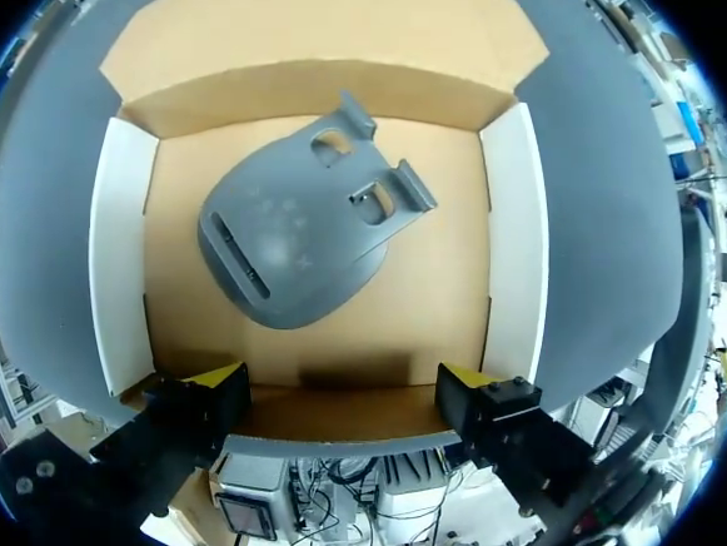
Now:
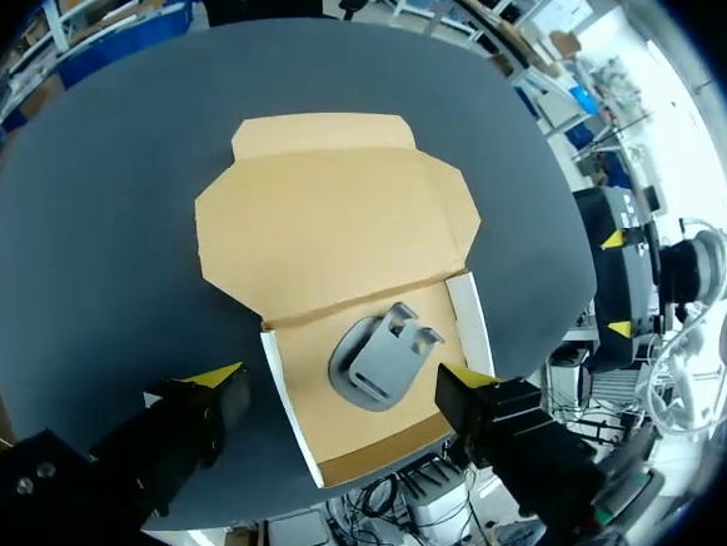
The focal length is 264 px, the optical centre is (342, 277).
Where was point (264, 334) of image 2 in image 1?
[119, 125]
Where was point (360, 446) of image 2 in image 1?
hidden
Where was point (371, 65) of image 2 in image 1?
out of view
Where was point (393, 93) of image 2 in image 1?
out of view
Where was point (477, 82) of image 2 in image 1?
out of view
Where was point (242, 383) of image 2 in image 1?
on the gripper
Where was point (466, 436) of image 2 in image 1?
on the gripper
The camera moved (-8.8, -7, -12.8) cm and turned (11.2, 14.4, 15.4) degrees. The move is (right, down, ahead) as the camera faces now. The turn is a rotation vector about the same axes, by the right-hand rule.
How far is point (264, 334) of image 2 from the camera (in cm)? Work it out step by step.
Same point in image 1: (119, 125)
Lens distortion: too large to triangulate
Depth by eye ≈ 18.5 cm
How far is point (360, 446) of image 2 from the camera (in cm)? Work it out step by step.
Same point in image 1: hidden, so can't triangulate
Depth by eye ≈ 21.8 cm
